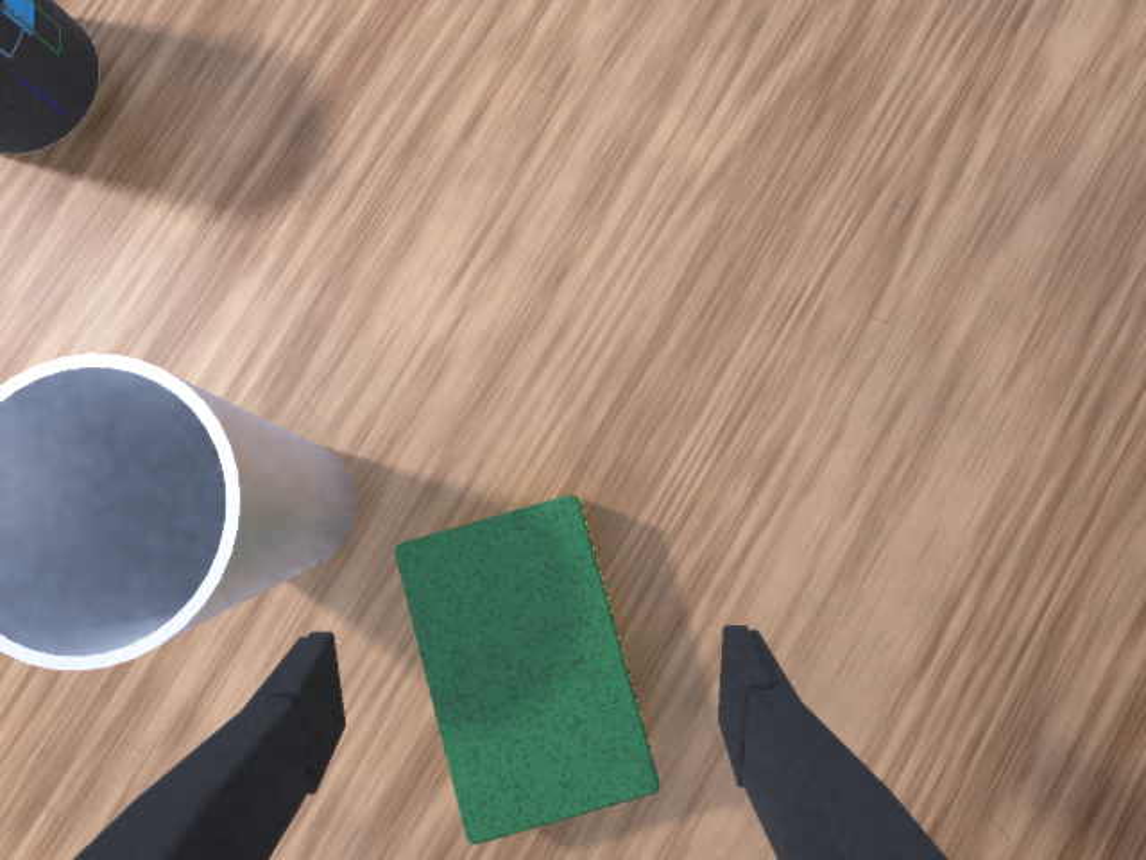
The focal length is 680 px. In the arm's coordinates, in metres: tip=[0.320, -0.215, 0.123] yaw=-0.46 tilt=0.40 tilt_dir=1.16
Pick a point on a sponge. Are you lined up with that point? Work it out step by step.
Sponge: at (525, 669)
Where the gripper would land: (551, 614)
Offset right in the image ≈ -0.008 m
Offset up in the image ≈ -0.017 m
Image right, in the arm's axes = (cos(yaw), sin(yaw)) = (cos(-0.46), sin(-0.46)) = (0.896, -0.444)
Image up, in the arm's axes = (-sin(yaw), cos(yaw)) = (0.444, 0.896)
Move = offset right * image right + offset up * image up = -0.008 * (0.896, -0.444) + (-0.017) * (0.444, 0.896) = (-0.015, -0.012) m
Goal = tip + move = (0.320, -0.215) + (-0.015, -0.012) = (0.305, -0.227) m
Distance to move = sqrt((-0.015)^2 + (-0.012)^2) = 0.019 m
Lined up (within 0.02 m)? 0.019 < 0.02, so yes
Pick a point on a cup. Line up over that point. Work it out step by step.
Cup: at (145, 509)
Where the gripper would land: (551, 614)
Offset right in the image ≈ -0.130 m
Offset up in the image ≈ 0.037 m
Image right, in the arm's axes = (cos(yaw), sin(yaw)) = (cos(-0.46), sin(-0.46)) = (0.896, -0.444)
Image up, in the arm's axes = (-sin(yaw), cos(yaw)) = (0.444, 0.896)
Move = offset right * image right + offset up * image up = -0.130 * (0.896, -0.444) + 0.037 * (0.444, 0.896) = (-0.100, 0.091) m
Goal = tip + move = (0.320, -0.215) + (-0.100, 0.091) = (0.220, -0.124) m
Distance to move = sqrt((-0.100)^2 + 0.091^2) = 0.135 m
Lined up already (within 0.02 m)? 0.135 >= 0.02, so no
